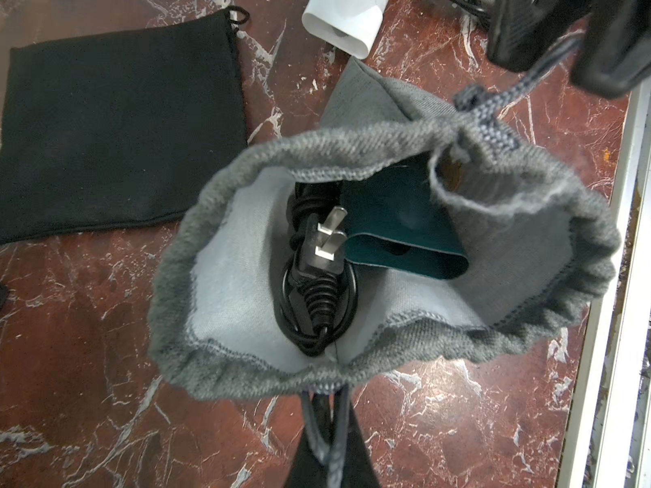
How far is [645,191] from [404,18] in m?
0.29

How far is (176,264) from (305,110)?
0.26 metres

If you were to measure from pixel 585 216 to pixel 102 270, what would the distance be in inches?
13.41

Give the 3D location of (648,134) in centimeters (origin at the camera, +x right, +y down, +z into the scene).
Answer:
(32.0, -10.1, 26.4)

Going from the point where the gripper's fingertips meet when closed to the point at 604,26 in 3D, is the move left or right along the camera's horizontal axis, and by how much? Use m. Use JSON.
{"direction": "right", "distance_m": 0.056}

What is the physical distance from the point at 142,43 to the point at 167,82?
5.4 centimetres

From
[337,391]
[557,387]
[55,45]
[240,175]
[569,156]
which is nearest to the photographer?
[240,175]

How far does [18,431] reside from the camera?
24.2cm

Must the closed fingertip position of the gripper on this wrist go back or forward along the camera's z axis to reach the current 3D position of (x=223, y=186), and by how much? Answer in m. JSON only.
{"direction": "back", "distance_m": 0.032}

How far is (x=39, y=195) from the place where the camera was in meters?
0.26

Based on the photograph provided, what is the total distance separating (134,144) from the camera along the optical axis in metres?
0.27

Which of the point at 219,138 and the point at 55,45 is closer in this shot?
the point at 219,138

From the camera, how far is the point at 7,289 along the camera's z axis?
0.26 m

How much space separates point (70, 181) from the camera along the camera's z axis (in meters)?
0.26

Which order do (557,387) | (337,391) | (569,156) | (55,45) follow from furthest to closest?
1. (55,45)
2. (569,156)
3. (557,387)
4. (337,391)

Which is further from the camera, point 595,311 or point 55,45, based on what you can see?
point 55,45

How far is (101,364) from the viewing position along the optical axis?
24.9 cm

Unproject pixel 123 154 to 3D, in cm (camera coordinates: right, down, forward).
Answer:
(-19.8, -8.2, 27.1)

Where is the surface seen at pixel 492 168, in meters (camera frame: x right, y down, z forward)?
(0.042, -0.017, 0.067)

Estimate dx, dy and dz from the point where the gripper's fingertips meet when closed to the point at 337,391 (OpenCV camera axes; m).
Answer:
(0.002, -0.006, -0.008)

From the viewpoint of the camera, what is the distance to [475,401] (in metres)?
0.23

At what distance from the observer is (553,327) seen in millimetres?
78

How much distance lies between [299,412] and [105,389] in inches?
6.82

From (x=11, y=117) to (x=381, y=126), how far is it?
408 mm

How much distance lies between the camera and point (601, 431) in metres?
0.22

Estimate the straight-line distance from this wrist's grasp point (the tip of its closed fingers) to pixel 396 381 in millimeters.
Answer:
165

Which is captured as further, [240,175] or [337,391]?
[337,391]
